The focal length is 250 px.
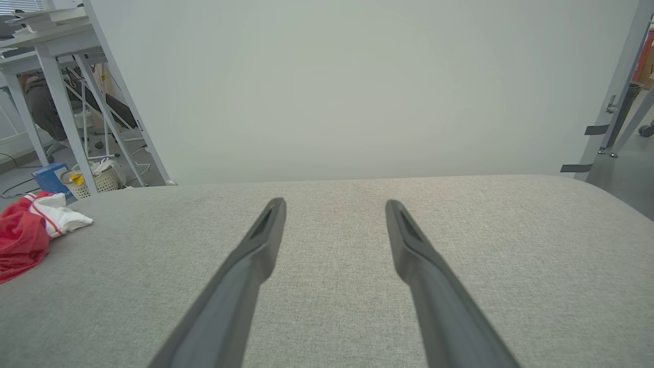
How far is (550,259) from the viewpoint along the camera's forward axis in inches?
9.86

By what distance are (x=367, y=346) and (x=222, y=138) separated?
0.631 metres

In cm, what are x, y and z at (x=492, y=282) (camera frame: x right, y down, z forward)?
(15.8, 9.4, 23.4)

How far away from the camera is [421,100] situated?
535 mm

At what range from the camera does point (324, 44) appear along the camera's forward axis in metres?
0.516

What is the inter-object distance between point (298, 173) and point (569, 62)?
0.619 meters

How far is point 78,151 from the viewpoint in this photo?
3.173 feet

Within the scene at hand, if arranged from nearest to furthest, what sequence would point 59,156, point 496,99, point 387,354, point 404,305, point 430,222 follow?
point 387,354 → point 404,305 → point 430,222 → point 496,99 → point 59,156

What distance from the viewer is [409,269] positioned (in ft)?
0.263

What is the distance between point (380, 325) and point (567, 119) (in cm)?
59.6

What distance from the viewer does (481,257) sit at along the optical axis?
260 millimetres

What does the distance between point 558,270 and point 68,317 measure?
499 millimetres

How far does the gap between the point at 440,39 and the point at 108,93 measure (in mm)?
2513

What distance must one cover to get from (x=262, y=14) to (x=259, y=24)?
0.067 ft

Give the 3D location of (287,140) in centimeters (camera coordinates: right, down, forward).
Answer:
(-9.6, -10.8, 64.6)

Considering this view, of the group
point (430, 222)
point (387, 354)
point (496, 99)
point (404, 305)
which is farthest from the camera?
point (496, 99)

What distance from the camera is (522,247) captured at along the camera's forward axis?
26.7cm

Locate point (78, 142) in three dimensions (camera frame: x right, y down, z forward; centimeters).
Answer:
(-97.4, -15.9, 96.0)

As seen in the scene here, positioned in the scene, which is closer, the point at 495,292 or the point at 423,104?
the point at 495,292

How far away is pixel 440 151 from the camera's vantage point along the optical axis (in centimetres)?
58.1

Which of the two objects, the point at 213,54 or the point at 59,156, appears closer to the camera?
the point at 213,54

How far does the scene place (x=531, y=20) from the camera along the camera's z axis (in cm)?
43.2

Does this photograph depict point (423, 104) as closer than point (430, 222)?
No
